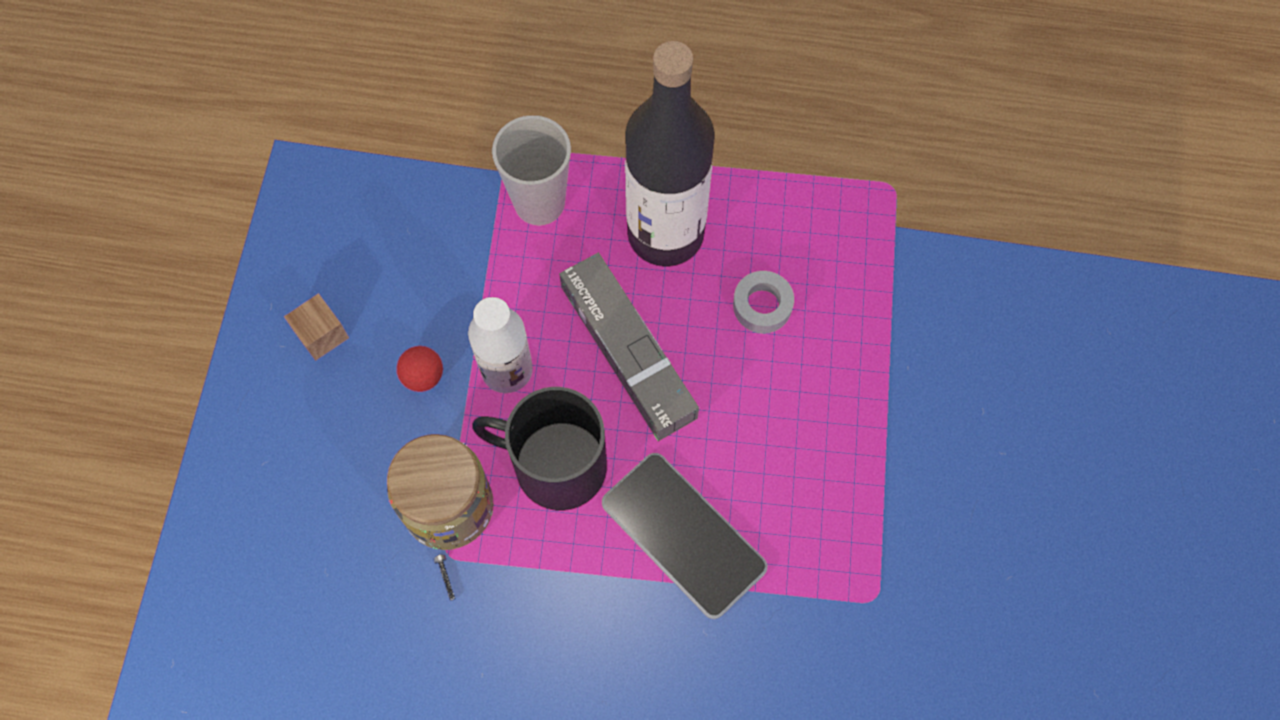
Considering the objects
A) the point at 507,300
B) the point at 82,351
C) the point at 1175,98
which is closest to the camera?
the point at 507,300

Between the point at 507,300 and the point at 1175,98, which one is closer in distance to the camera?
the point at 507,300

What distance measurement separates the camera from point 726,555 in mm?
1166

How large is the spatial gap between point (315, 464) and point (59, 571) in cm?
84.5

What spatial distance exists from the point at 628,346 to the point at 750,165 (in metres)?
0.929

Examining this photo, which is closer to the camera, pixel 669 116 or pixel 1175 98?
pixel 669 116

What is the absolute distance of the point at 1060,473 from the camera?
1203 mm

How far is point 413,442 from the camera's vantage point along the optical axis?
1107 millimetres

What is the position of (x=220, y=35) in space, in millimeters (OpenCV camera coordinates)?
(-686, -531, 2152)

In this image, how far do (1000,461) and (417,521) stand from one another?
53.0cm

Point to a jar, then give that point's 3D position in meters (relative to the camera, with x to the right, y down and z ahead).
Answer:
[440,491], at (-0.166, 0.109, 1.092)

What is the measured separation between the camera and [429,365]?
1.198 m

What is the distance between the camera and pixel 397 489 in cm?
109.3

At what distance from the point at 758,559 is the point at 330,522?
0.386 metres

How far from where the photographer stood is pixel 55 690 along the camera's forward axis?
178.8cm

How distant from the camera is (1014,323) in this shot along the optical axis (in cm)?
125.4

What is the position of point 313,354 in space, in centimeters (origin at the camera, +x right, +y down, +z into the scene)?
(-30.5, -0.5, 122.7)

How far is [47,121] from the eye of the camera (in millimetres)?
2096
